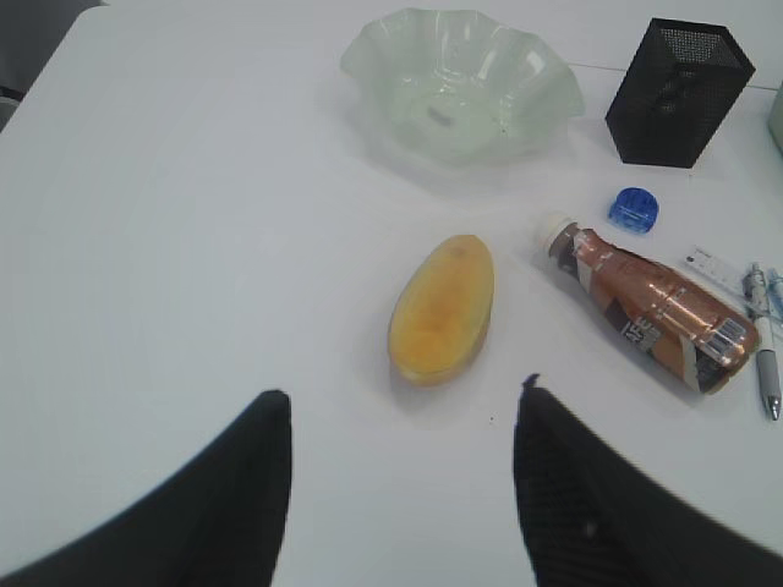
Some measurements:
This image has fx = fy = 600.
Is the gripper going to be short of the bottle at (x=669, y=318) even after moving 20 cm in the direction it points?
Answer:
yes
You're trying to reach the bottle at (x=669, y=318). Move left or right?
Answer:
right
